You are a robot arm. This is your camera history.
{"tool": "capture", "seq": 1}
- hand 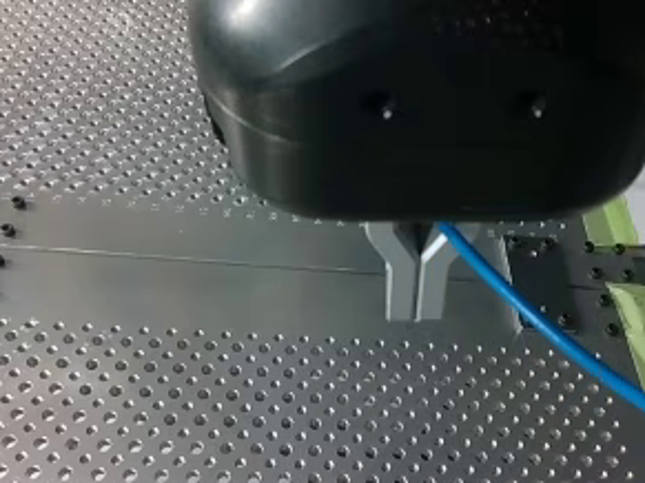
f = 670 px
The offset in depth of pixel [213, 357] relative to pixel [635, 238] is -12.1 cm.
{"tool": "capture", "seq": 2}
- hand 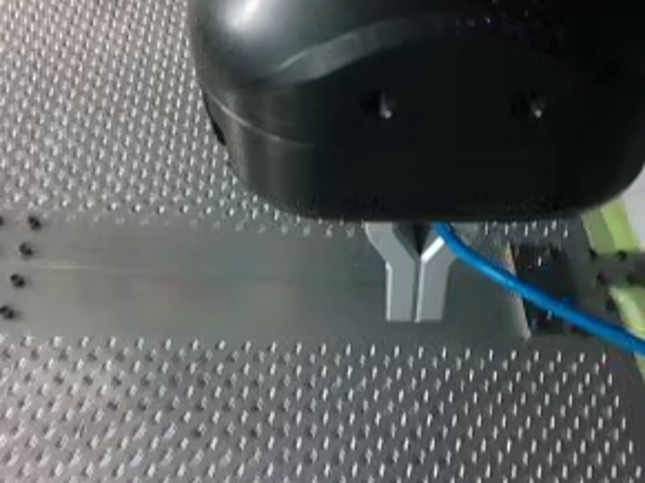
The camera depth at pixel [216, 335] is 53.2 cm.
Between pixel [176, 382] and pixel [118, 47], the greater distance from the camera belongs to pixel [118, 47].
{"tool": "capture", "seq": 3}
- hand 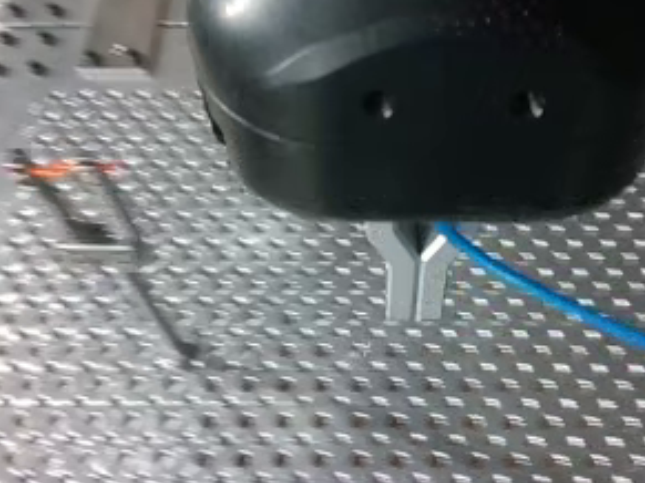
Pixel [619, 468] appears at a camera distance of 32.7 cm.
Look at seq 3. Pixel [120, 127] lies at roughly 47.3 cm from the camera.
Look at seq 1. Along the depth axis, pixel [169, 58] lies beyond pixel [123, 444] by 26.3 cm.
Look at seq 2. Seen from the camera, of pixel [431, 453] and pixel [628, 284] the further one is pixel [628, 284].
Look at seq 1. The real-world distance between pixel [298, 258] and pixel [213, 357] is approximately 11.5 cm.
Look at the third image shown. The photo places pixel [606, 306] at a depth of 37.5 cm.
